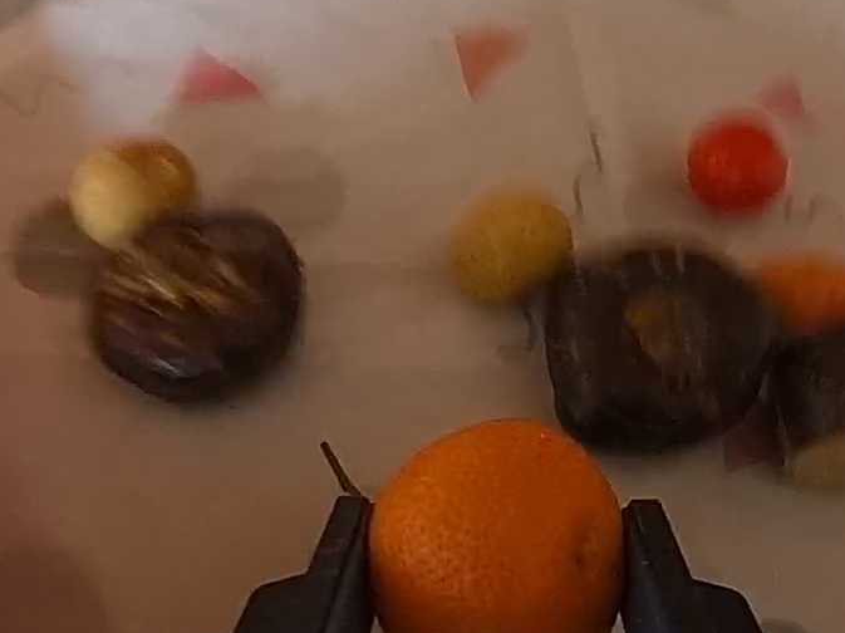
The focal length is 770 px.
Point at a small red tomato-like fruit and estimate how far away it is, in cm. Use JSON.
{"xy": [735, 152], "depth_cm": 19.6}
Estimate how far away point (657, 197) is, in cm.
20.6
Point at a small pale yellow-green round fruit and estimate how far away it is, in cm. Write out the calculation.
Location: (511, 238)
Opposite edges: (456, 283), (554, 205)
Apparent size = sqrt((554 - 456)^2 + (283 - 205)^2) = 125 px
True size ≈ 2.7 cm
Depth = focal length * true size / apparent size = 770 * 2.7 / 125 = 16.6 cm
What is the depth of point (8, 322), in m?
0.147
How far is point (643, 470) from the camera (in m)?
0.158
